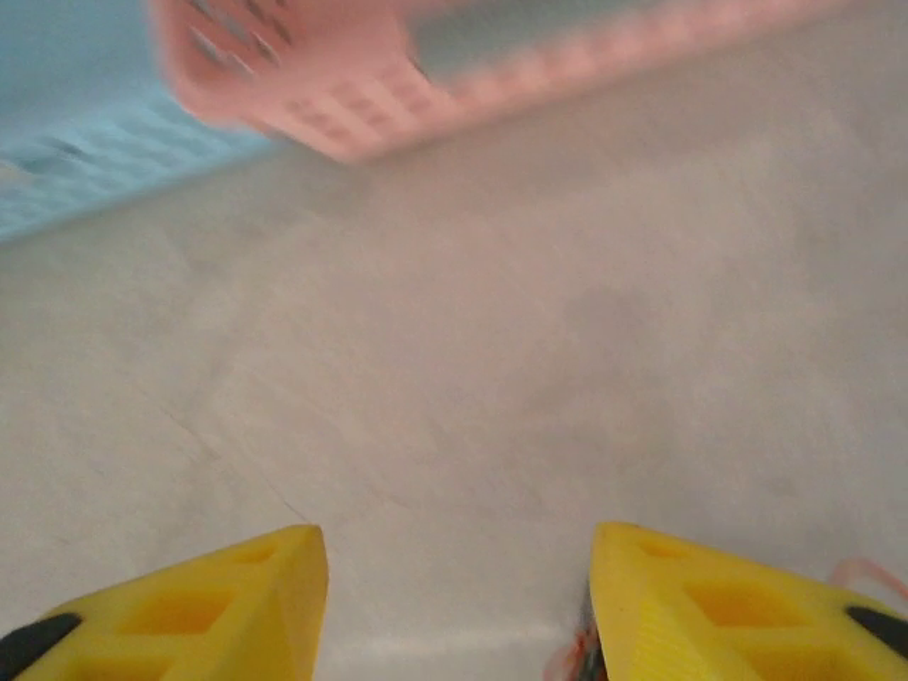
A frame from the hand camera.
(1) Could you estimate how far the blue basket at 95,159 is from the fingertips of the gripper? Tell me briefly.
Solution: Around 196 mm to the blue basket at 95,159.
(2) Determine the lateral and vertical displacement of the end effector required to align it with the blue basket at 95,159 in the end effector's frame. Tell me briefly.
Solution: Shift 129 mm left and 44 mm up.
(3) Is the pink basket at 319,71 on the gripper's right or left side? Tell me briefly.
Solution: Looks like left.
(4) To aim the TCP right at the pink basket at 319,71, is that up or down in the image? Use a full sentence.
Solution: It has to go up to point at the pink basket at 319,71.
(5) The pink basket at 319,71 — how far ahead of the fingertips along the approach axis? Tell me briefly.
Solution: The pink basket at 319,71: 77 mm.
